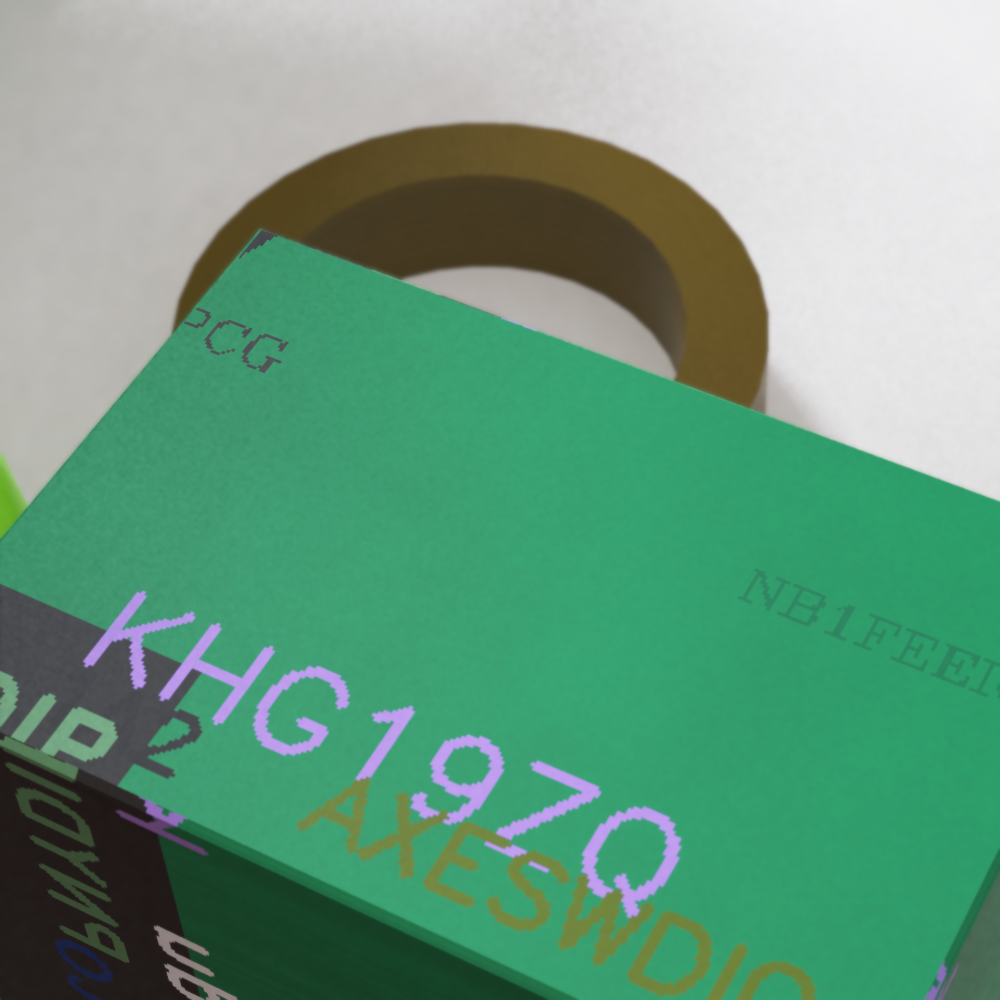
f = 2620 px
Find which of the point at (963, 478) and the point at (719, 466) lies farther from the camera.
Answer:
Looks like the point at (963, 478).
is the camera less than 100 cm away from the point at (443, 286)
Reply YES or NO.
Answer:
YES.
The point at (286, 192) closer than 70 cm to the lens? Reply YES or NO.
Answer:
YES.
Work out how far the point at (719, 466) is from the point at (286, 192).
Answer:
Roughly 23.7 cm.
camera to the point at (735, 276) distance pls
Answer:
Depth: 46.3 cm.
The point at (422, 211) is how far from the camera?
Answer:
Close to 48.8 cm.
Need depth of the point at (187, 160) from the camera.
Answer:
About 52.3 cm.
